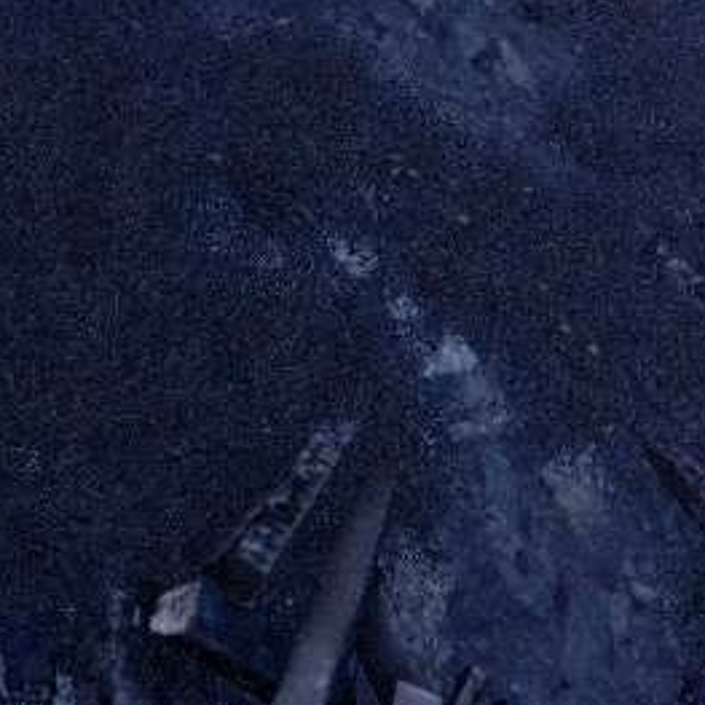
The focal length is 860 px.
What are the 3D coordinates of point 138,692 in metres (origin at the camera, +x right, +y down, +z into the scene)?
(-0.70, 1.12, 2.85)

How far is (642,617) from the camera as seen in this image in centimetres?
466

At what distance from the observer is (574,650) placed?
13.8 ft

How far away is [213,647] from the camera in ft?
9.25

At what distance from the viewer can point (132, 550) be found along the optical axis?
10.3 feet

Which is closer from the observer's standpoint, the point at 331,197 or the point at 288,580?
the point at 288,580

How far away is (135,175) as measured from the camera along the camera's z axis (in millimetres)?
3850

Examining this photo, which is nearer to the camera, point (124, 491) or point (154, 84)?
point (124, 491)

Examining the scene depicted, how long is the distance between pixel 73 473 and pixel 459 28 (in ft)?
16.5

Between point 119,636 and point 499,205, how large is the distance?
3483 mm

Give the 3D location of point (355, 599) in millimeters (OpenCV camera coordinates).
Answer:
(18, 937, 3248)

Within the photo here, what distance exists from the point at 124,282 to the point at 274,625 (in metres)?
1.53

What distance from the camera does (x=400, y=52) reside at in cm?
610

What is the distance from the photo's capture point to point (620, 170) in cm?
652

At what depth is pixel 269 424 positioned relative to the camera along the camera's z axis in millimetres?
3650

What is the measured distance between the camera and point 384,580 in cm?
384

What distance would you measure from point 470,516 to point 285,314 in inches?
56.5

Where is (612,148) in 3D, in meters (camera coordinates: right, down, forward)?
(2.04, -1.58, 6.60)

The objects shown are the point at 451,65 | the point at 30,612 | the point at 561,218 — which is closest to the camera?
the point at 30,612

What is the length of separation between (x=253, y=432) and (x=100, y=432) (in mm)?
642

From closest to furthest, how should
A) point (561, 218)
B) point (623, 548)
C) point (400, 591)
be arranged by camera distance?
point (400, 591) < point (623, 548) < point (561, 218)

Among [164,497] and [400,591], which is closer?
[164,497]

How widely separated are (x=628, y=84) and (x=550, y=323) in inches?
133
